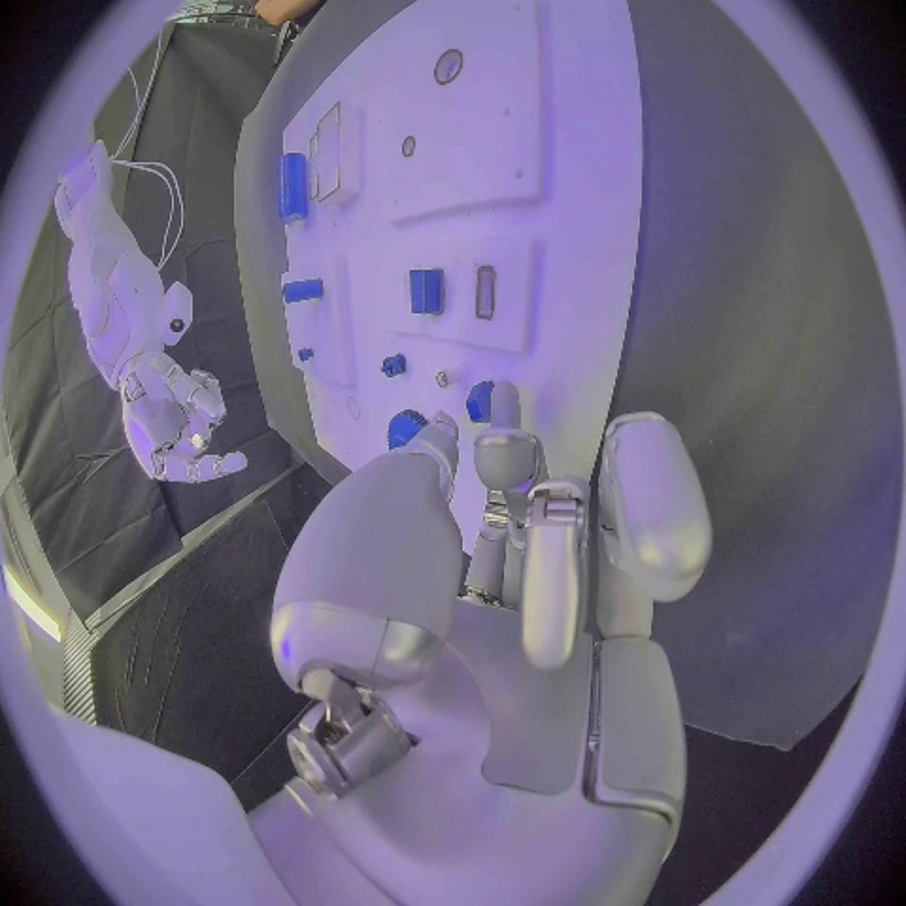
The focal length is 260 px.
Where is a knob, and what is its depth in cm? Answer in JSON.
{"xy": [401, 429], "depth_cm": 21.4}
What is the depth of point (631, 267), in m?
0.096
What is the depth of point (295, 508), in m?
0.937
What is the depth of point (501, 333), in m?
0.140
